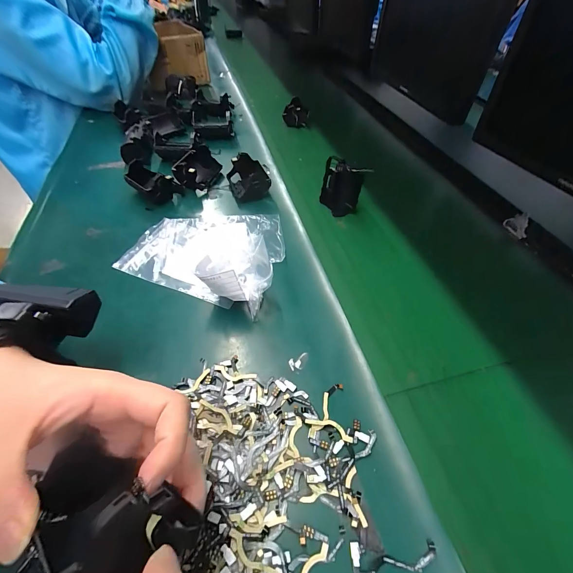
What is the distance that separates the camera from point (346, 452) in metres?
0.218

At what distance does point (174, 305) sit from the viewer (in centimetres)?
31.1

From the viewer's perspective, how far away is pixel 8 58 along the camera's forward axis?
579mm

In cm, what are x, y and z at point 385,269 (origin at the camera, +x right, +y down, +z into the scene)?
(11.9, -2.0, 35.3)

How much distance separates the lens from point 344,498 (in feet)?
0.659

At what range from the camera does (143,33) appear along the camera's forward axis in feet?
2.153

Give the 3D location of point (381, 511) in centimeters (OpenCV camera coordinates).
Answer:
(6.3, 15.0, 19.7)

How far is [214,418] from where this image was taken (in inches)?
8.93

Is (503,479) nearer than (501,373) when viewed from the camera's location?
Yes

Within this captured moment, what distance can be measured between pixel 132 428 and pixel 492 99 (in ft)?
2.279

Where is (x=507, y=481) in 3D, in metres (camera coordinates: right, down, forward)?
(0.173, 0.153, 0.232)

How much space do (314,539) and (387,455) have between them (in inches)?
2.90

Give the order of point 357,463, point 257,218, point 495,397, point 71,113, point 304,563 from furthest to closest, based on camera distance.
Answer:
point 71,113 > point 257,218 > point 495,397 > point 357,463 > point 304,563

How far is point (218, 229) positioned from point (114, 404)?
10.81 inches

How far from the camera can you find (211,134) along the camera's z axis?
0.582 metres

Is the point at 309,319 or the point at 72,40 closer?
the point at 309,319

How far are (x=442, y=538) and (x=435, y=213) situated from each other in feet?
1.828

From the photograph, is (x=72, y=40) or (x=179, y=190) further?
(x=72, y=40)

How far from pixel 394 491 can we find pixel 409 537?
0.97 inches

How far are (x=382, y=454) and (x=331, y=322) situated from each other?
114mm

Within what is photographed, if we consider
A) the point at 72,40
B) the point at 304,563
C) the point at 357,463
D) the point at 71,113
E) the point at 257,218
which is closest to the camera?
the point at 304,563

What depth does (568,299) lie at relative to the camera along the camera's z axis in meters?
0.401

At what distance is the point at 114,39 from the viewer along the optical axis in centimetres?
61.5
